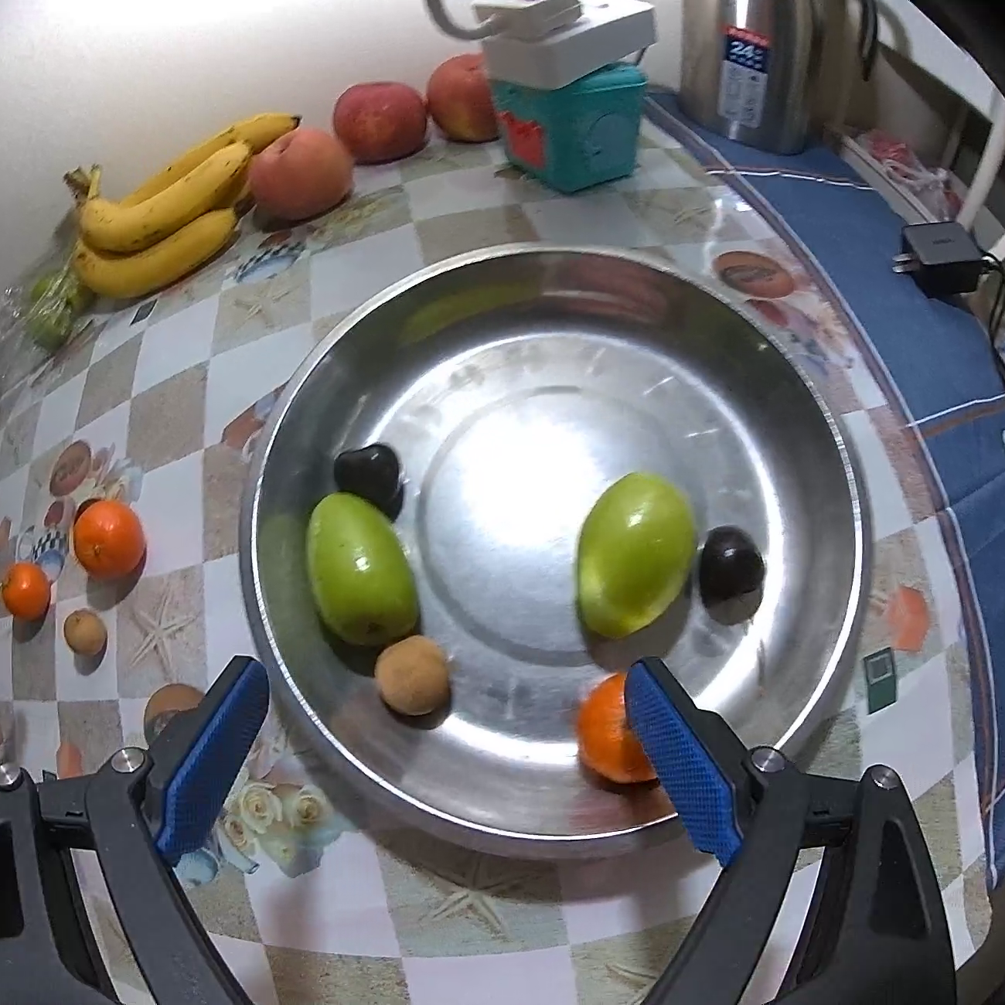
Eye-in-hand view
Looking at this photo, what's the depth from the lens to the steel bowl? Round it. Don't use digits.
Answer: Twenty centimetres.
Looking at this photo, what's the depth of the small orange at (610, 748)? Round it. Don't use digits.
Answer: Twelve centimetres.
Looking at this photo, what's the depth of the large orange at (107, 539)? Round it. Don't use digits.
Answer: Nineteen centimetres.
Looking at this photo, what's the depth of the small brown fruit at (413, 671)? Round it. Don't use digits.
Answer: Fifteen centimetres.
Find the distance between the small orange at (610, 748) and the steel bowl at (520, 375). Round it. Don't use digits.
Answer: Fifteen centimetres.
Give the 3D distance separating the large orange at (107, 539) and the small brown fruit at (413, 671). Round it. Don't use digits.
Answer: Sixteen centimetres.
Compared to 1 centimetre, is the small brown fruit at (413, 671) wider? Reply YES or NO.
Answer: YES.
